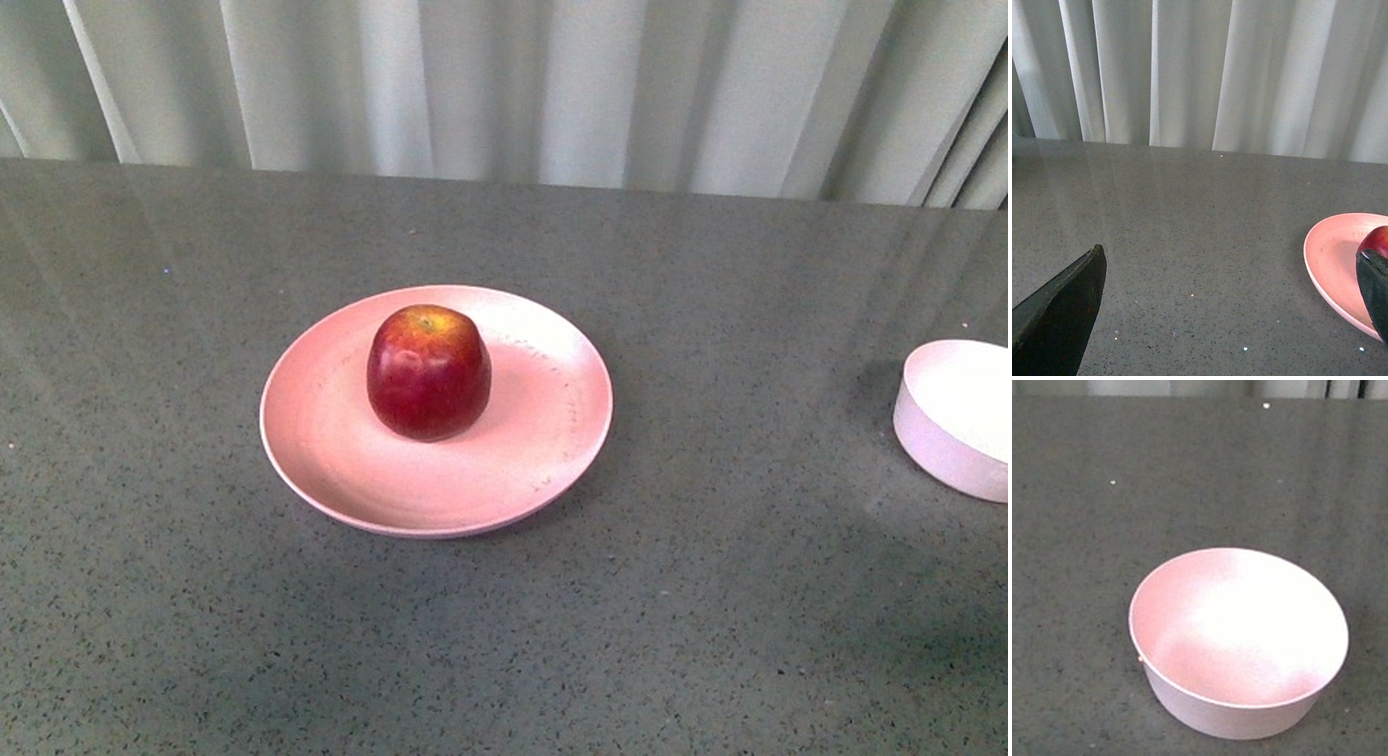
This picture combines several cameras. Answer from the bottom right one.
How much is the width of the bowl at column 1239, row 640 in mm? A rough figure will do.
125 mm.
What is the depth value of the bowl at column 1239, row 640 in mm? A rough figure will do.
426 mm.
